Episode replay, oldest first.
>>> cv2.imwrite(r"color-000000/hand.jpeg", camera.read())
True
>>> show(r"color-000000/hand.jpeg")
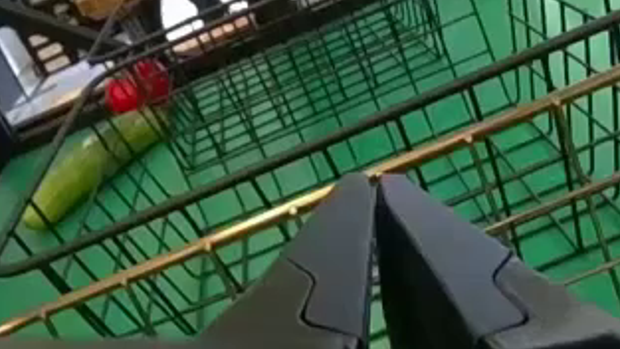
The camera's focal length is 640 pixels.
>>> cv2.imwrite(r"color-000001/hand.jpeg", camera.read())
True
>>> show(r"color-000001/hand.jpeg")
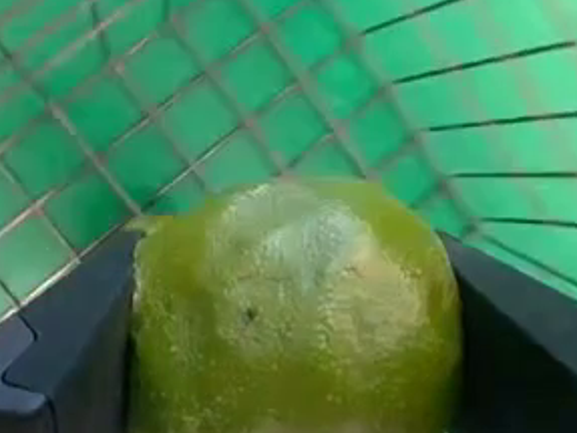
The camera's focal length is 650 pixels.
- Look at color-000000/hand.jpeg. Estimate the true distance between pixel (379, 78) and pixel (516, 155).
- 205mm.
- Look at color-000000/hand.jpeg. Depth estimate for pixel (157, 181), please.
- 580mm.
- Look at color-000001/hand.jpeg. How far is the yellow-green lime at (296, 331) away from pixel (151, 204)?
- 189mm.
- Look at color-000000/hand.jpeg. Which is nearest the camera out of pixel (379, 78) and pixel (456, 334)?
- Pixel (456, 334).
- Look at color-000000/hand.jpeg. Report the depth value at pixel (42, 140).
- 880mm.
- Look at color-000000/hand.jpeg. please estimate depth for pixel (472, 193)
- 363mm.
